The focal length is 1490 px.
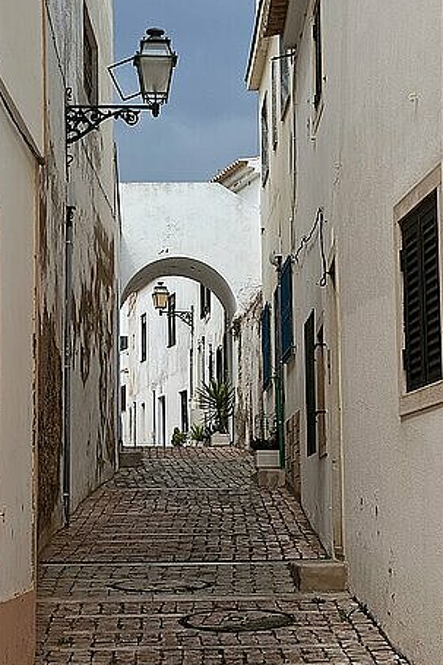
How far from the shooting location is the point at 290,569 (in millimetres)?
11818

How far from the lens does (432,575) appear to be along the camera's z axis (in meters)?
7.46

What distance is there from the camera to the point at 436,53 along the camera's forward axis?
7250 mm

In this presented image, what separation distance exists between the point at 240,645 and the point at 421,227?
9.36 feet

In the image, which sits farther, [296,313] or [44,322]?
[296,313]

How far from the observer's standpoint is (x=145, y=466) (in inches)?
939

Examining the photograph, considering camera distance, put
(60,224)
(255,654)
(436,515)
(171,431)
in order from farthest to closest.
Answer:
(171,431), (60,224), (255,654), (436,515)

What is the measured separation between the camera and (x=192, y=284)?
41452 mm

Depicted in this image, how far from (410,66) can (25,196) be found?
232 centimetres

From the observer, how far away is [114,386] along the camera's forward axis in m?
23.6

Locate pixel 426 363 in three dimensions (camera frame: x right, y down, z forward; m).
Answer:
(1.07, 0.16, 7.74)

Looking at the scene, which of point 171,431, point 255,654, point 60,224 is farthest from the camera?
point 171,431

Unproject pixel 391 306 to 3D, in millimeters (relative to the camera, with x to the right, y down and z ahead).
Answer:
(1008, -156, 8833)

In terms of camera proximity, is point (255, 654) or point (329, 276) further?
point (329, 276)

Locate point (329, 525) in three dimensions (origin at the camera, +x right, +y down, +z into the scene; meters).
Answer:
(0.88, 1.58, 12.18)

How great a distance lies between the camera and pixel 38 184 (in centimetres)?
915

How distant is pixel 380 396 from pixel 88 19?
1134 centimetres

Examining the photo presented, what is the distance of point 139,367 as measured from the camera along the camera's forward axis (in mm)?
49318

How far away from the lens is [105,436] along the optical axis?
21051 millimetres

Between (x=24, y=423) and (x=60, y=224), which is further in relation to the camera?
(x=60, y=224)

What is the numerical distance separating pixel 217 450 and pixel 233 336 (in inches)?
151

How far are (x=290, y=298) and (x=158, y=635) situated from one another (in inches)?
341

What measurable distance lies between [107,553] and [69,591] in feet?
7.45
